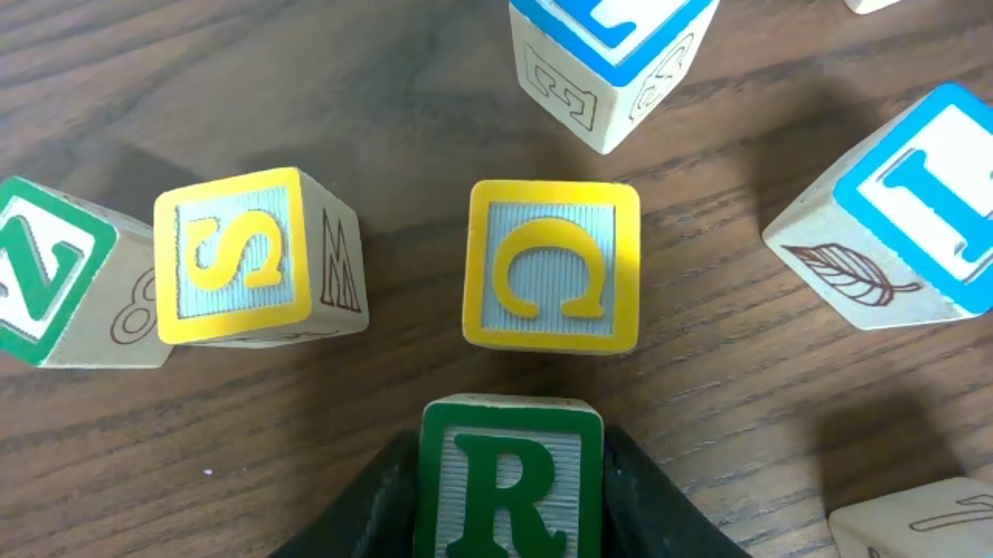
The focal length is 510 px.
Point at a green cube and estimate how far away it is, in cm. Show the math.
Location: (512, 448)
Opposite edges: (421, 475), (601, 480)
Span in pixels = √((601 − 421)² + (480 − 475)²) = 180 px
Real span ≈ 2.9 cm
Distance from the camera = focal length × real span / span in pixels = 510 × 2.9 / 180 = 8.2 cm
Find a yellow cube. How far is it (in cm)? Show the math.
Location: (553, 262)
Opposite edges: (467, 264), (638, 269)
Span in pixels = √((638 − 467)² + (269 − 264)²) = 171 px
Real span ≈ 2.9 cm
Distance from the camera = focal length × real span / span in pixels = 510 × 2.9 / 171 = 8.6 cm
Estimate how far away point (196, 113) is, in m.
0.133
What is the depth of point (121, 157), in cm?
13.3
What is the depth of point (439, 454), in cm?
8.2
